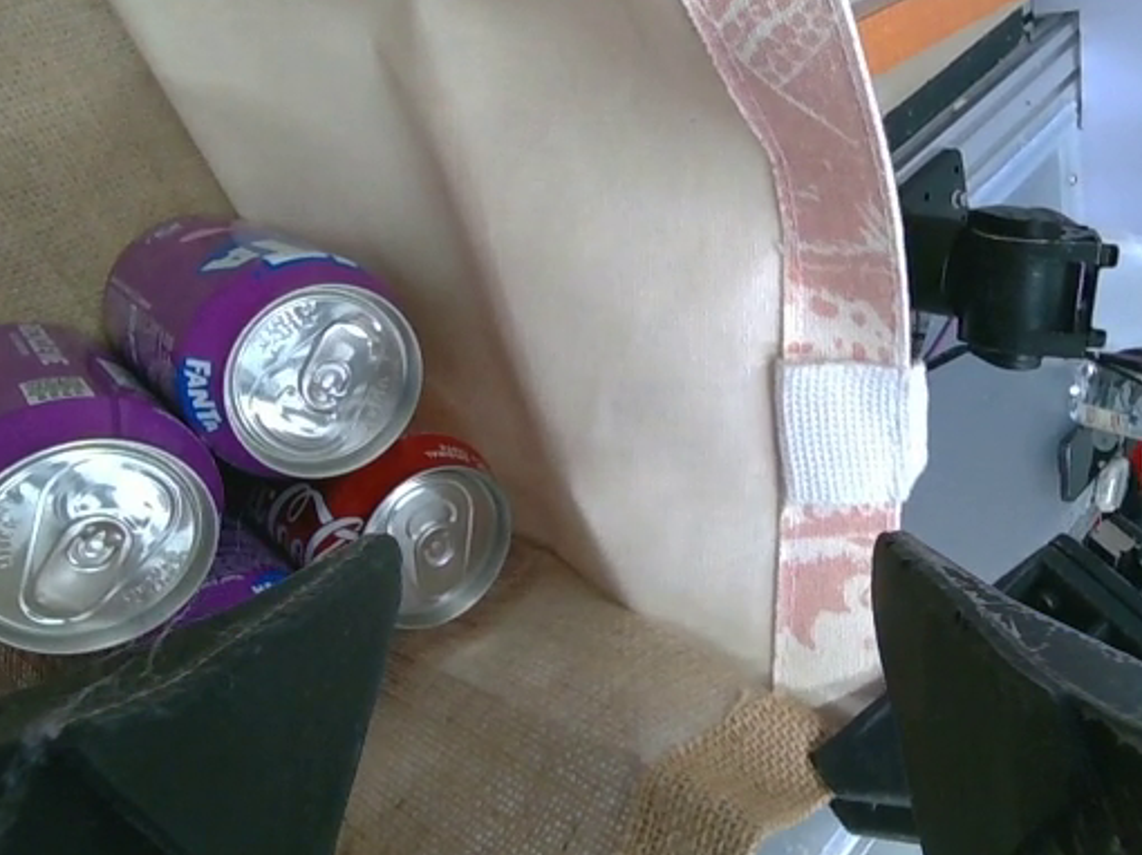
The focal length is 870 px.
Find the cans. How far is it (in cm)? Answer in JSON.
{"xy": [296, 345], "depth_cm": 22.7}
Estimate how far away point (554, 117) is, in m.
0.208
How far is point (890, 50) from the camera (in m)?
0.301
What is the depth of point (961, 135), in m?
0.633
